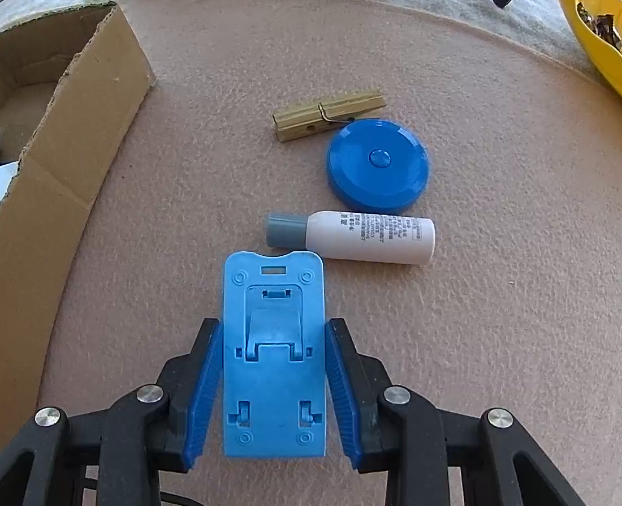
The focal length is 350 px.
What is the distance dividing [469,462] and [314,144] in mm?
155

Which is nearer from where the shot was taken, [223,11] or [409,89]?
[409,89]

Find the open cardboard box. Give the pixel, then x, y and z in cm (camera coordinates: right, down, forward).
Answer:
(56, 196), at (-11.5, -2.5, 12.7)

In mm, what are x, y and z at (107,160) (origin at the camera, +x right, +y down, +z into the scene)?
(-110, -50, 163)

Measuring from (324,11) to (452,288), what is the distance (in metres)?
0.21

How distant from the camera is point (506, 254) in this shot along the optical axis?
0.16 meters

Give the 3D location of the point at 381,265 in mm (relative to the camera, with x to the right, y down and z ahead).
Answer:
(32, 6, 156)

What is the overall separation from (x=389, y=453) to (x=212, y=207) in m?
0.14

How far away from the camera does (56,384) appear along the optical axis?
5.32 inches

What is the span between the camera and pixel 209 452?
130mm

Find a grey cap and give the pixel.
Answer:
(287,231)

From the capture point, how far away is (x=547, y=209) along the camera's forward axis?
0.17 meters

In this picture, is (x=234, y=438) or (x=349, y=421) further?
(x=234, y=438)

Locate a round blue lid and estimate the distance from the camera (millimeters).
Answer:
(377, 162), 156 millimeters

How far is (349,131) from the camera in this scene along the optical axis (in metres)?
0.16

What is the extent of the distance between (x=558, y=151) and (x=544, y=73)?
0.255 ft

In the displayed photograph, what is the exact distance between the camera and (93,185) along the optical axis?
0.15 meters

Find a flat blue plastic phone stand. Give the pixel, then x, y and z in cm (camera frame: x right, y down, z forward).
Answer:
(274, 326), at (-1.2, 2.6, 12.0)

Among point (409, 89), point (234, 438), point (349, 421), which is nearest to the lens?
point (349, 421)

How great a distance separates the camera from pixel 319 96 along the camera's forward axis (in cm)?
18.5

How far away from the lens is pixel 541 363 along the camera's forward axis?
14.1 cm

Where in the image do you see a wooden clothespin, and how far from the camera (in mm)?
(328,114), 167 mm
